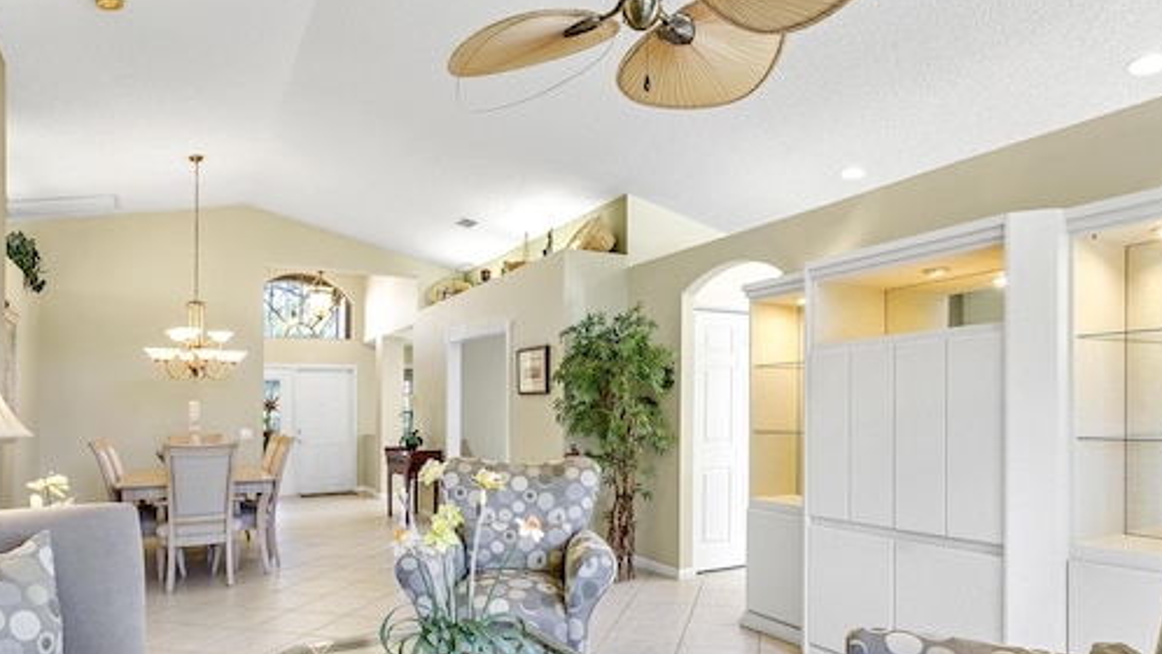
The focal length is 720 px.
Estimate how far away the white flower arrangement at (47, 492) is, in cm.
261.1
